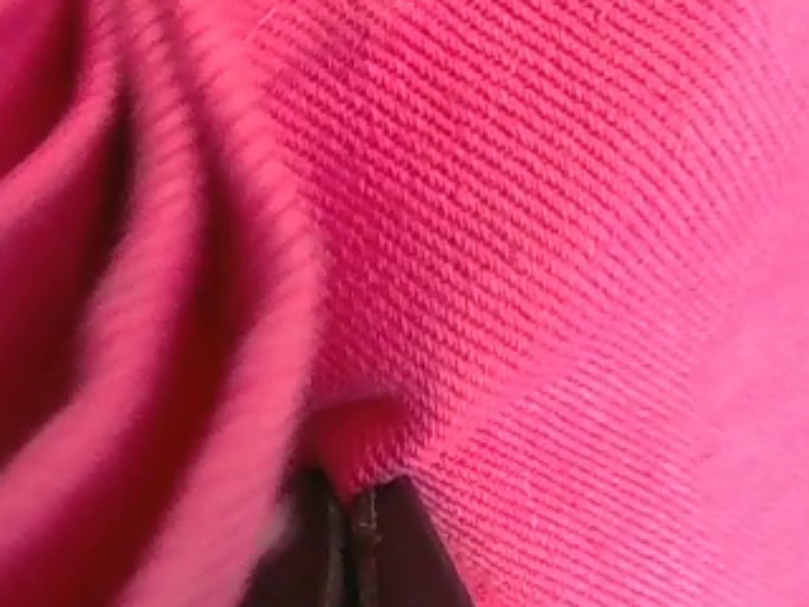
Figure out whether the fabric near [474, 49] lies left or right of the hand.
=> Confirmed: right.
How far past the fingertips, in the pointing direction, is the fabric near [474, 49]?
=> 0.021 metres from the fingertips.
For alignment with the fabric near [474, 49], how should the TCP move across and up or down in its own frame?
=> Shift 0.012 metres to the right and 0.041 metres up.
